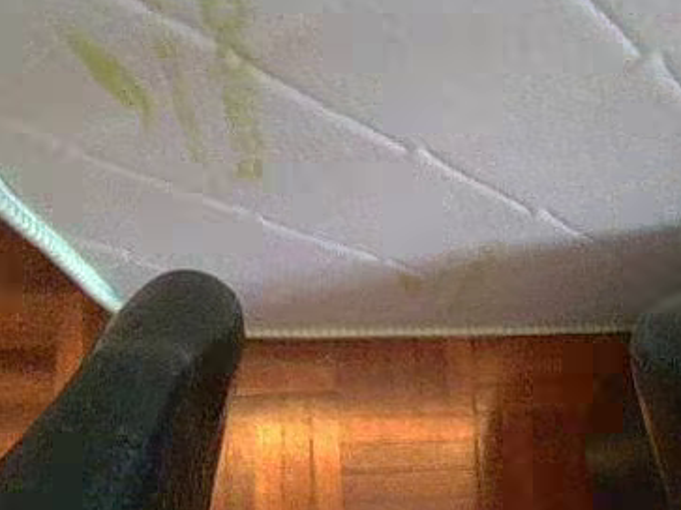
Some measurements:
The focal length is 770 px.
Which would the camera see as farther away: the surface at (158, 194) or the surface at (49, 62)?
The surface at (158, 194)
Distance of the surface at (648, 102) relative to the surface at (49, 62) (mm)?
241 mm
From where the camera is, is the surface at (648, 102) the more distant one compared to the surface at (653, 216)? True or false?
False
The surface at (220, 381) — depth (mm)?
88 mm
